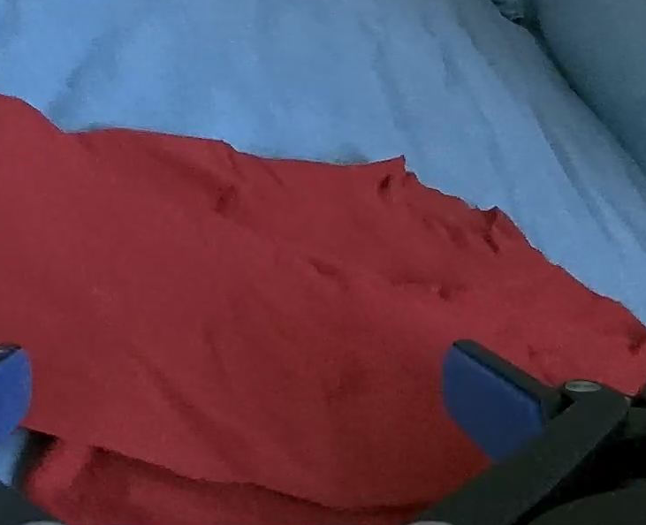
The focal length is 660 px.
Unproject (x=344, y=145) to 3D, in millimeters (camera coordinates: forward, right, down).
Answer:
(434, 15, -78)

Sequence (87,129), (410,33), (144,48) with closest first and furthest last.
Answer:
(87,129), (144,48), (410,33)

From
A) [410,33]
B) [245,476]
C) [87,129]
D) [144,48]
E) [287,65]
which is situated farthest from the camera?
[410,33]

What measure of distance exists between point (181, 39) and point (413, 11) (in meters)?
0.467

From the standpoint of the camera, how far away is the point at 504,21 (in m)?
1.115

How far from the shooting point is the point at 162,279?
0.835 ft

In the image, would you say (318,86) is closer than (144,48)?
No

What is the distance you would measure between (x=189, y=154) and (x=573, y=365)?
263 millimetres

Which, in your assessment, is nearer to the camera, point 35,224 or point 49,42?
point 35,224

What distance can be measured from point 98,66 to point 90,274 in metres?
0.162

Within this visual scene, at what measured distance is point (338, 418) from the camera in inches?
10.14

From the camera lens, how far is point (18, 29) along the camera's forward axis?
1.055 ft

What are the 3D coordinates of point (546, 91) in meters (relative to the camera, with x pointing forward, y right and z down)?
(0.889, 0.329, -0.237)

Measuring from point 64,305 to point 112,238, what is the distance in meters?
0.043

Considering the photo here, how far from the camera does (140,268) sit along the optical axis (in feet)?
0.825

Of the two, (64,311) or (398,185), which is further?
(398,185)

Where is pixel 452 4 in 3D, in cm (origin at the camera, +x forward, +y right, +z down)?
(97.0, 21.5, -40.1)

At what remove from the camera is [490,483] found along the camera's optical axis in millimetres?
75

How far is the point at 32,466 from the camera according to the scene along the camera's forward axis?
0.180 meters

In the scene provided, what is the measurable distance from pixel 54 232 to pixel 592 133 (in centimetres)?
80.3

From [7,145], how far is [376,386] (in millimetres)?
188

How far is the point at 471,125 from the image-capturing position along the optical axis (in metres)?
0.605

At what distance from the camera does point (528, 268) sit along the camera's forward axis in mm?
447
